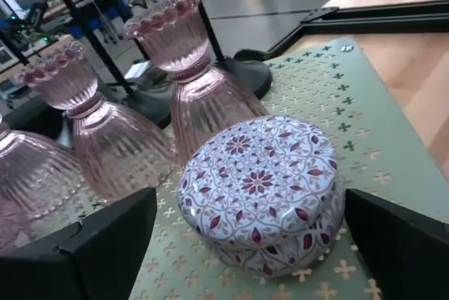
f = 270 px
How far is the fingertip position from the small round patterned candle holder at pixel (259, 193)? approx 0.027 m
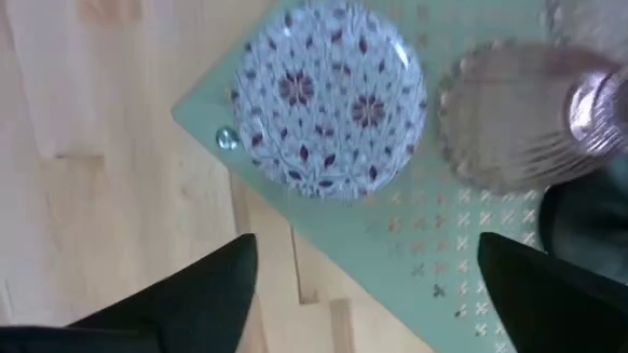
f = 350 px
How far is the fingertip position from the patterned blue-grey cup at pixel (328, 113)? approx 0.067 m
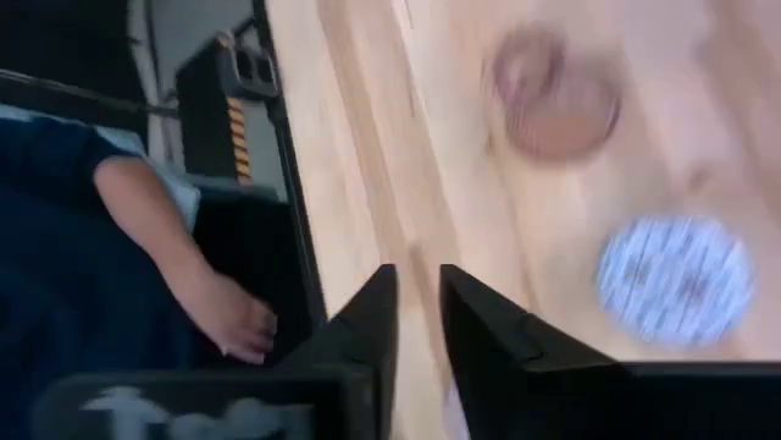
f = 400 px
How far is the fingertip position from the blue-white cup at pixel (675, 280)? approx 0.152 m
